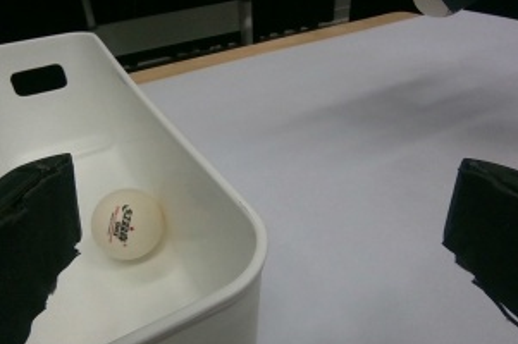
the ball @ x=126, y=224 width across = 3.8cm
